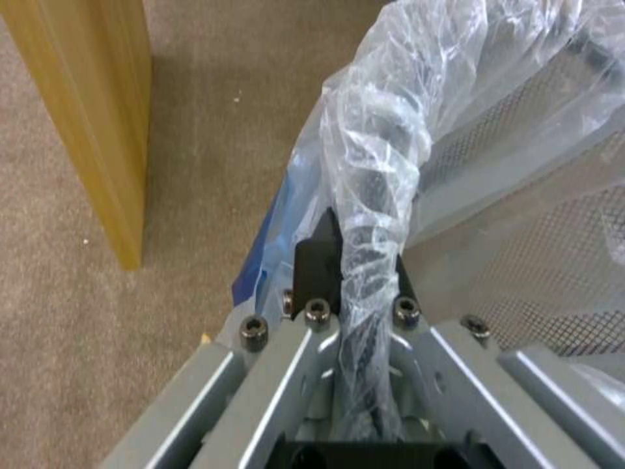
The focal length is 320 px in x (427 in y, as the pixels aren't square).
What's the length of the vector from the spot at pixel (599, 202) to the spot at pixel (605, 337)? Use cm.
Answer: 6
Of the two, the spot at pixel (599, 202) and the spot at pixel (180, 300), which one is farther back?
Answer: spot at pixel (180, 300)
Give me the range from the camera to the spot at pixel (140, 322). Use cm.
Answer: 43
Could you tell me how far apart the spot at pixel (180, 300) and the spot at pixel (95, 419) really are? Use cm.
Answer: 14
Say the depth of the spot at pixel (603, 45). Use cm.
Answer: 14
Estimate the true distance between the spot at pixel (140, 322) and the spot at pixel (603, 45). Use cm.
Answer: 49
